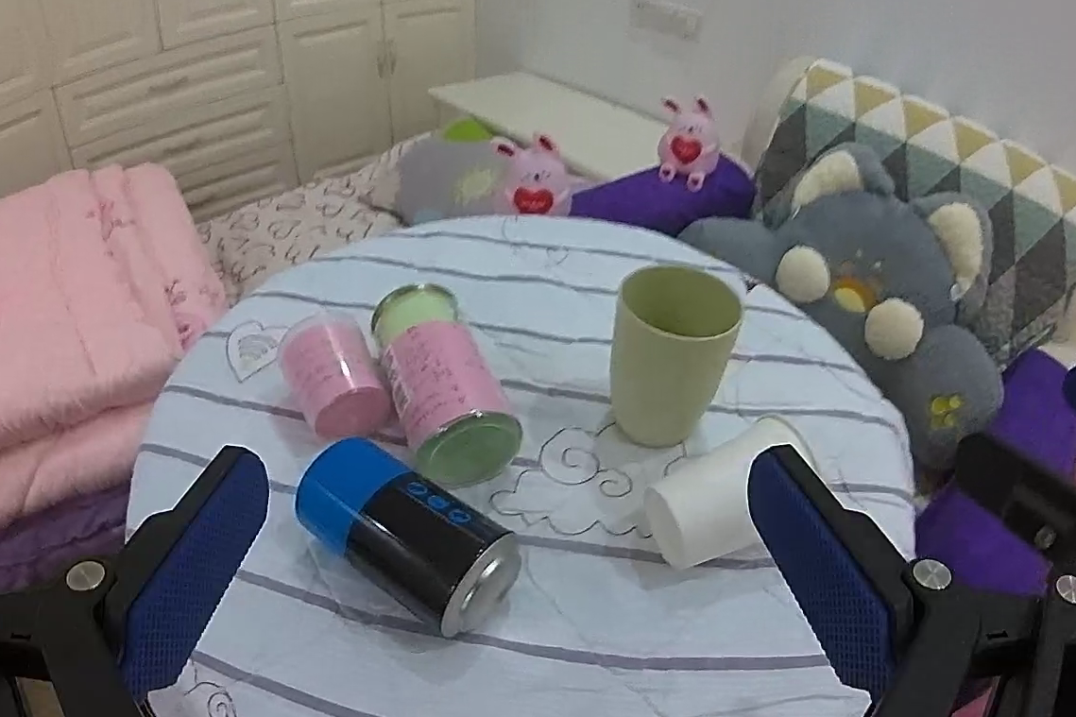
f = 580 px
In a horizontally flipped copy of this photo, which side would the green cup at pixel x=673, y=353 be on compared with the pink jar, left or right?
left
Pulling a string tight with the white paper cup at pixel x=715, y=493 as the anchor and the blue-capped black can at pixel x=408, y=536 as the far end, which way does it stretch in the image, right or left?
left
If the green cup at pixel x=673, y=353 and the pink jar are sorted by x with reverse=True, which ends up last, the pink jar or the green cup at pixel x=673, y=353?
the pink jar
If the camera rolled a half turn around its lens axis, which side of the image would the white paper cup at pixel x=715, y=493 be on, left or right?
left
If y counts upward from the bottom of the image, does max(y of the green cup at pixel x=673, y=353, y of the blue-capped black can at pixel x=408, y=536) equal the y of the green cup at pixel x=673, y=353?
yes
